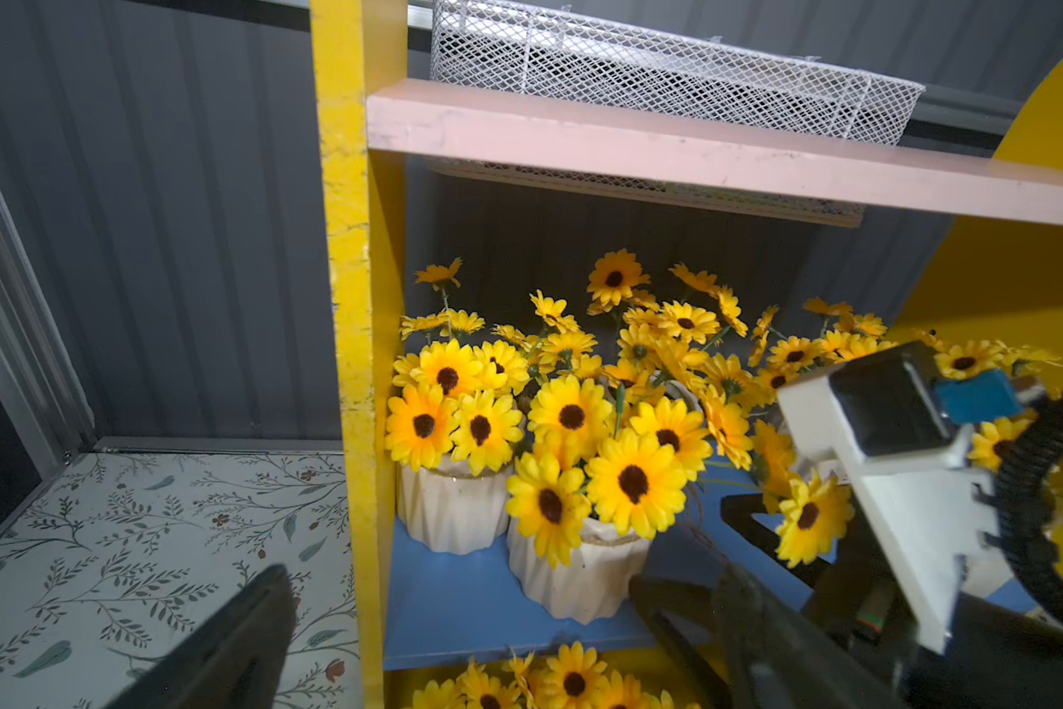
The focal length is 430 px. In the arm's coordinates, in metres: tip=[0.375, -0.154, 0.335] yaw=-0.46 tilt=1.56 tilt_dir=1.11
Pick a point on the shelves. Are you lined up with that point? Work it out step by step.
Shelves: pixel (353, 291)
Spot straight below the gripper: below the picture
Offset right in the picture ~ -0.052 m
Offset up in the picture ~ 0.067 m
Picture right, in the arm's axes = (cos(yaw), sin(yaw)) = (cos(-0.46), sin(-0.46)) = (0.896, -0.444)
Picture up, in the arm's axes = (-sin(yaw), cos(yaw)) = (0.444, 0.896)
Move = offset right * picture right + offset up * picture up = -0.052 * (0.896, -0.444) + 0.067 * (0.444, 0.896) = (-0.017, 0.083) m
Goal = tip + move = (0.375, -0.154) + (-0.017, 0.083) = (0.358, -0.071) m
Distance to move = sqrt((-0.017)**2 + 0.083**2) = 0.085 m
Lined up (within 0.02 m)? 0.085 >= 0.02, so no
